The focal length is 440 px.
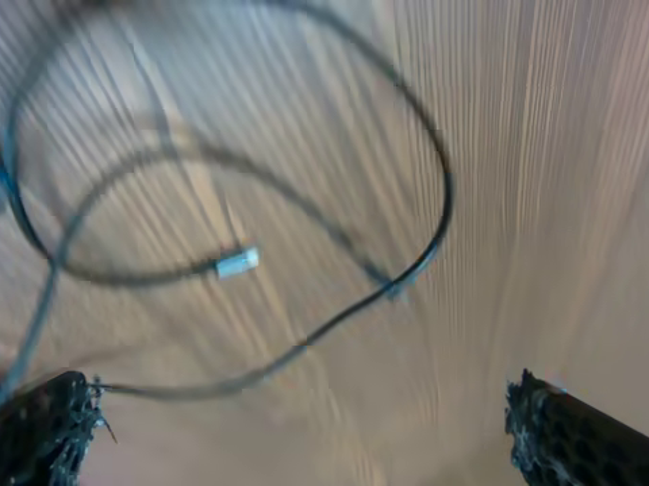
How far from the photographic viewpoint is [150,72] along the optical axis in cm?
19.7

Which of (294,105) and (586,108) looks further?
(586,108)

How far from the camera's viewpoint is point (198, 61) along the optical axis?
203mm

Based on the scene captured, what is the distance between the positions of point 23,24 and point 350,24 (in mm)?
145

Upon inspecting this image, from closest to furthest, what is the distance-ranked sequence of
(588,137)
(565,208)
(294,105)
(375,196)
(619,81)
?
(294,105), (375,196), (619,81), (588,137), (565,208)

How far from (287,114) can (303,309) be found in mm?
173

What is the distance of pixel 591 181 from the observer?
0.42m

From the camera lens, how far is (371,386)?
50.7 centimetres

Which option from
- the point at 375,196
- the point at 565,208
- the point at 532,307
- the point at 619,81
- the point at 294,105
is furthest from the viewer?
the point at 532,307

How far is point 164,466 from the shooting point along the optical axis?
43.1cm

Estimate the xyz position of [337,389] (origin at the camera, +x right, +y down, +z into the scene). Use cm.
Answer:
(1.3, 15.9, 47.6)

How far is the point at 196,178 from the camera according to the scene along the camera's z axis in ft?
0.80

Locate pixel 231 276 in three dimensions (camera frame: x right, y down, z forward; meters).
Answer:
(-0.064, 0.023, 0.302)

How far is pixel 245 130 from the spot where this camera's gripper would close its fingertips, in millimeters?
174

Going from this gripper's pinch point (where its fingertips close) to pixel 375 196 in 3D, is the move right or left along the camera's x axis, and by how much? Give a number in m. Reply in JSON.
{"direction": "right", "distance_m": 0.040}

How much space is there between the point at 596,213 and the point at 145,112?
0.45 metres

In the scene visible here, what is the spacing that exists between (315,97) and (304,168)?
44mm

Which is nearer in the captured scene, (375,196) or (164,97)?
(164,97)

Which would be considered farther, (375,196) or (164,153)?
(375,196)

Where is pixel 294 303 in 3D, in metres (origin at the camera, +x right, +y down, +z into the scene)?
(-0.024, 0.048, 0.349)

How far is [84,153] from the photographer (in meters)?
0.21

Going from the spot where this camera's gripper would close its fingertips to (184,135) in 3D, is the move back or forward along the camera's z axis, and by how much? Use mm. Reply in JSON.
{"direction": "forward", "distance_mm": 128}

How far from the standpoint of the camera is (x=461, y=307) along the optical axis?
1.549 ft

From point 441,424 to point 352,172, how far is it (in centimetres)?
55.5

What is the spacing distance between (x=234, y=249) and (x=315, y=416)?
0.29 m

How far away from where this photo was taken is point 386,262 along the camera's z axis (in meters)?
0.36

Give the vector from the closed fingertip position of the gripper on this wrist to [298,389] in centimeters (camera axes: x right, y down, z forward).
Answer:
(-2.2, 11.4, 34.5)
